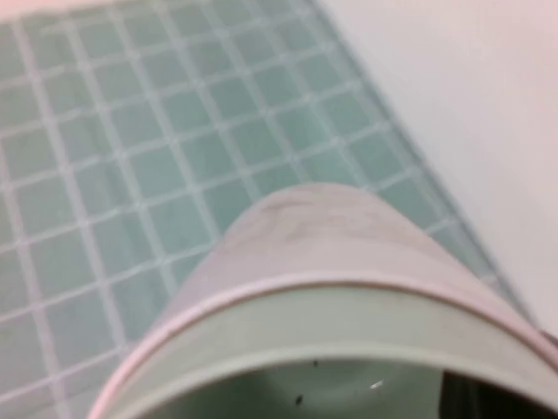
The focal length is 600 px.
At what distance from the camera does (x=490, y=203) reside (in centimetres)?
41.8

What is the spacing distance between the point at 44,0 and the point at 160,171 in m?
0.22

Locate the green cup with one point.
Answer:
(324, 336)

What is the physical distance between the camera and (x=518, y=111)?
1.181 ft

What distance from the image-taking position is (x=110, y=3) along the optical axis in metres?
0.55

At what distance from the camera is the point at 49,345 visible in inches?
14.42

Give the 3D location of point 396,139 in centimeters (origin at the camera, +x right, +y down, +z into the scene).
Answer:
(9.4, -5.6, 49.3)

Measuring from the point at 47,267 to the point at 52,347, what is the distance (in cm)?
5.7

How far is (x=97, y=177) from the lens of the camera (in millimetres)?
442

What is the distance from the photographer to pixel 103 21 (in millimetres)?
539

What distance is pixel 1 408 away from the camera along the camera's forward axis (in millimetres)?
342

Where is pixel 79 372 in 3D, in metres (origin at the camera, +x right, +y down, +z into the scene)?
(-0.119, 0.097, 0.359)

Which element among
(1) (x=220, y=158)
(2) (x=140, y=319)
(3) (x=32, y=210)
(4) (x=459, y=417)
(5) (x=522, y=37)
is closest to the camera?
(4) (x=459, y=417)

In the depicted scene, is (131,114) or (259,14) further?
(259,14)

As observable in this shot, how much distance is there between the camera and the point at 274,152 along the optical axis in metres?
0.47

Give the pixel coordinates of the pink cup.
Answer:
[314, 226]

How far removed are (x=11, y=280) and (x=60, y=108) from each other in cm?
15.3

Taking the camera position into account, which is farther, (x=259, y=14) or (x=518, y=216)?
(x=259, y=14)

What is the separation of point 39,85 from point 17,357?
0.23m
